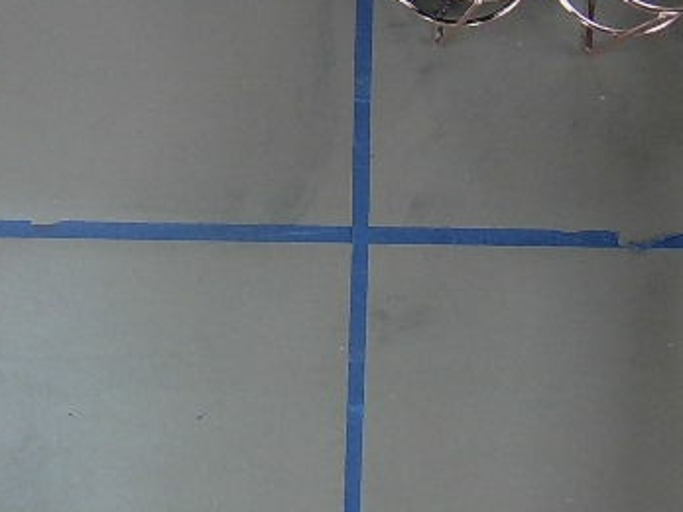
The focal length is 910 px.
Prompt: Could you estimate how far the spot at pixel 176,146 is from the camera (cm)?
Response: 52.5 centimetres

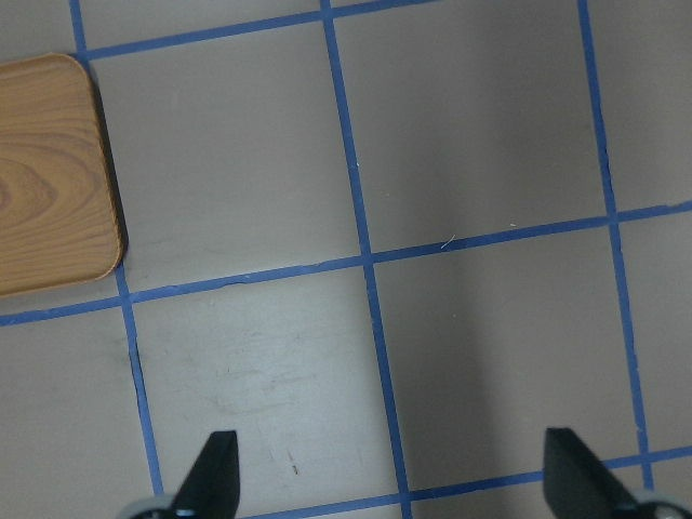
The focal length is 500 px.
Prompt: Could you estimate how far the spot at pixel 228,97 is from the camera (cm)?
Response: 48.6 centimetres

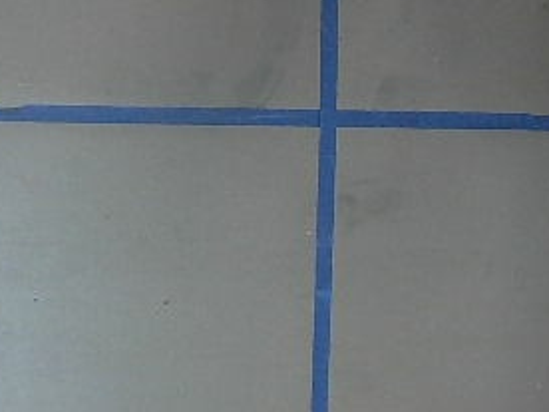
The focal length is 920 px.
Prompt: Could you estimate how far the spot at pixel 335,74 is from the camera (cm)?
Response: 52.7 centimetres

